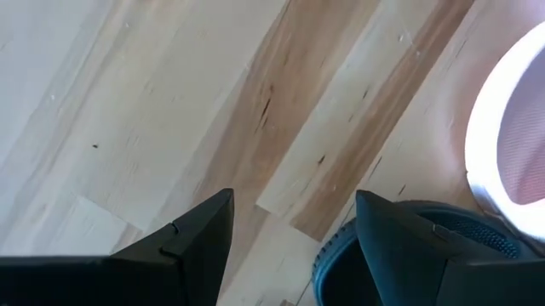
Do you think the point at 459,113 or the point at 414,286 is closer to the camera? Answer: The point at 414,286
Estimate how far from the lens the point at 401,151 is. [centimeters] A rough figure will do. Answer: 16 cm
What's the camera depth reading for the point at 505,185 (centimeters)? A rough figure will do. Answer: 16 cm
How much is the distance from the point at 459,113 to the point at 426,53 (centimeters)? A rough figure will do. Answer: 4 cm
